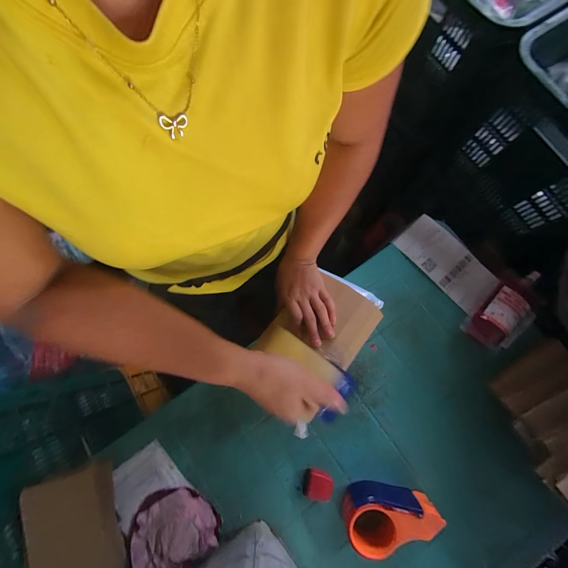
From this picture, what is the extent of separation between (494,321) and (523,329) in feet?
0.244

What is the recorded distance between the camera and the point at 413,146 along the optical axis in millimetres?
768

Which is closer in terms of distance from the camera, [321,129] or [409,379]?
[321,129]

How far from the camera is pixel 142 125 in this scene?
146mm

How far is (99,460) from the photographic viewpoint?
534mm

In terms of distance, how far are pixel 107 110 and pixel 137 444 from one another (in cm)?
56.4

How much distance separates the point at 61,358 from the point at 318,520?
83.2 centimetres

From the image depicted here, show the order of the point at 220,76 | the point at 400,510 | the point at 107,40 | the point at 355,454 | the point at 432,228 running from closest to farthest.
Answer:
the point at 107,40
the point at 220,76
the point at 400,510
the point at 355,454
the point at 432,228

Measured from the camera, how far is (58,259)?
233 mm

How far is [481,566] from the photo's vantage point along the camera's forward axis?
0.462 metres

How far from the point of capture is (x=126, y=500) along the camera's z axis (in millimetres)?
470

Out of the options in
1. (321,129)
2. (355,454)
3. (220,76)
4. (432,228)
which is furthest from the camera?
(432,228)

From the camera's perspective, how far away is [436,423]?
20.34 inches

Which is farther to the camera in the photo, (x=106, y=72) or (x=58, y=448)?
(x=58, y=448)

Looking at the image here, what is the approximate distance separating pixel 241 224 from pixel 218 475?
49.6 centimetres

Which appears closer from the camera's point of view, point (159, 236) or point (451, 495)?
point (159, 236)

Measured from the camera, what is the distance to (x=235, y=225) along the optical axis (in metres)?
0.221

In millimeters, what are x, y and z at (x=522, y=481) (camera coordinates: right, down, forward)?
(433, 359, 487)

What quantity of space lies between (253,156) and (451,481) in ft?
2.093

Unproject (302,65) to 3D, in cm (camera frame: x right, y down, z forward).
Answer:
(1.1, -12.7, 15.6)

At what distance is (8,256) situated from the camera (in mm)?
204

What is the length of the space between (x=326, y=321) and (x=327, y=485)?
12.48 inches

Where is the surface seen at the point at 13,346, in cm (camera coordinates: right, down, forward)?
(-77.3, 17.9, 76.5)
